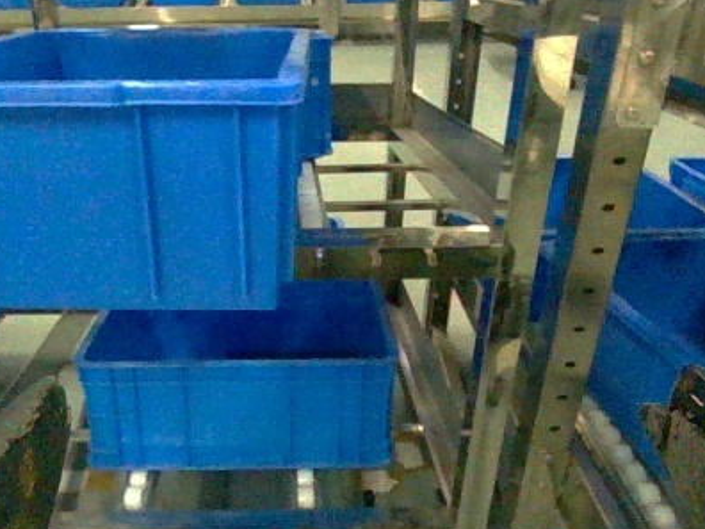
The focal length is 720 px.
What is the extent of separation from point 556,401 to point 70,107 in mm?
626

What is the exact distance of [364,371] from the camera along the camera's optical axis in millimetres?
924

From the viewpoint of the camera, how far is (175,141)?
47.1cm

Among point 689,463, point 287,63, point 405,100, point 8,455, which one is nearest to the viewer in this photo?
point 8,455

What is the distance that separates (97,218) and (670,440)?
1.472 ft

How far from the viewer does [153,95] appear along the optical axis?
1.475 feet

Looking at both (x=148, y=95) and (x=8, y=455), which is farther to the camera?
(x=148, y=95)

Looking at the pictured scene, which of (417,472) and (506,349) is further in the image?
(417,472)

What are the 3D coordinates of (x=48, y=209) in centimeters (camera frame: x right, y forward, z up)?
(-21.0, 48.8, 3.8)

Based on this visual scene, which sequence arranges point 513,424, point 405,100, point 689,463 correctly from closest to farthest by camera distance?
point 689,463 < point 513,424 < point 405,100

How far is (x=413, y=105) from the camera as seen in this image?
1.243 m

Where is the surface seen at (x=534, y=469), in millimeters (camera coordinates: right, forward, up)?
(221, 904, -250)

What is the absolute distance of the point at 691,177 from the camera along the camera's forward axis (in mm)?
1474

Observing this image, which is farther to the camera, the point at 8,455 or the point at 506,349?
the point at 506,349

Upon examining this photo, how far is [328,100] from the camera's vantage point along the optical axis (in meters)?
0.976

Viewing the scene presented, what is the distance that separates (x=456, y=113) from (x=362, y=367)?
1.762ft

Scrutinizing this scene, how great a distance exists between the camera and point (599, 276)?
76.3 cm

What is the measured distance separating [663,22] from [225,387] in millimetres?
635

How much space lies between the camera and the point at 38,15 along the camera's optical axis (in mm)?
1148

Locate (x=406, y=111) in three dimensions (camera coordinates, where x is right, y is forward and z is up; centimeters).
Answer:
(9.3, 125.3, 26.5)

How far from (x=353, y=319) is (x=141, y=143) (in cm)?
76.8

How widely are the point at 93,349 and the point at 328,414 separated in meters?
0.324

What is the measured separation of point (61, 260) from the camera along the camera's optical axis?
50.6 cm
